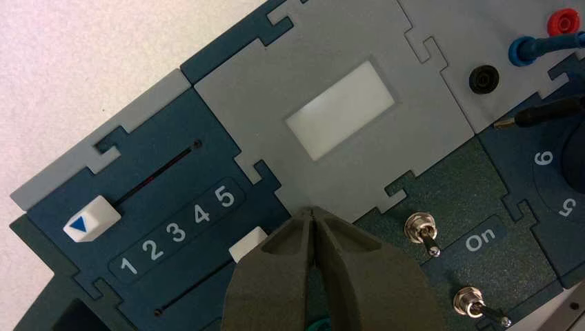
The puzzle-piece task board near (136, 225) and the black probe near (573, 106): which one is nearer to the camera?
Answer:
the black probe
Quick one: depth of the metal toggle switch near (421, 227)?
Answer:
about 150 millimeters
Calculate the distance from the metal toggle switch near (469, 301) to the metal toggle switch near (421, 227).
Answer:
about 51 millimeters
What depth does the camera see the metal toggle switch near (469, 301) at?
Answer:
about 158 millimeters
